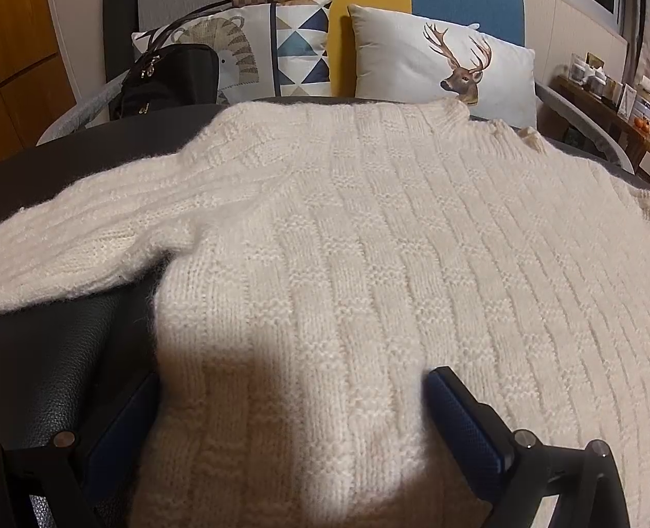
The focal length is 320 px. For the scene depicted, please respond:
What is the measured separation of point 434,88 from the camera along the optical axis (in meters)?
0.61

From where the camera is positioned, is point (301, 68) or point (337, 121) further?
point (301, 68)

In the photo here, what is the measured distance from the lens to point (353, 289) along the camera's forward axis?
131 millimetres

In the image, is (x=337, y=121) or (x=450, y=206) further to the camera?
(x=337, y=121)

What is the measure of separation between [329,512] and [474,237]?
0.15 meters

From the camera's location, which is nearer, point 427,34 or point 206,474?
point 206,474

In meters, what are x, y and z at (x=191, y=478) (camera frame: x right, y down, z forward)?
(-0.044, 0.074, 0.082)

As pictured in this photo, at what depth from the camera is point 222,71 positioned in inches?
23.41

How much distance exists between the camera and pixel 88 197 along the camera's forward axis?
16.8 centimetres

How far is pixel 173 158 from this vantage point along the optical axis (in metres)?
0.19

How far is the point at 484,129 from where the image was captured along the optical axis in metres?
0.25

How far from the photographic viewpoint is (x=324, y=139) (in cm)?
20.4

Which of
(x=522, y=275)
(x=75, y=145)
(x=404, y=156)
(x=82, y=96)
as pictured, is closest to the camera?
(x=522, y=275)

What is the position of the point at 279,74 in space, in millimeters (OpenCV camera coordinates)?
(-89, -421, 601)

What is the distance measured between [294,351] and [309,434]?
0.102 ft

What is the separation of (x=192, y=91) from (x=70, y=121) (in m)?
0.27

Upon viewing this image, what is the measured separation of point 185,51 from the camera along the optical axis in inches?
19.09

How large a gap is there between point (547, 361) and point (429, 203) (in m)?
0.11

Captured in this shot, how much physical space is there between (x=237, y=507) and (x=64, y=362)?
4.57 inches

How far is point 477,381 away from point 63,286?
204mm

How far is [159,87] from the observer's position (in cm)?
53.2

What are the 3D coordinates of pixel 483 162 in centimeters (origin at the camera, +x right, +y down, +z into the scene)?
(12.3, -7.8, 21.3)

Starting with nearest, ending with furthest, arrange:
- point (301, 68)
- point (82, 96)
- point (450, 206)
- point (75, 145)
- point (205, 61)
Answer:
point (450, 206) < point (75, 145) < point (205, 61) < point (301, 68) < point (82, 96)
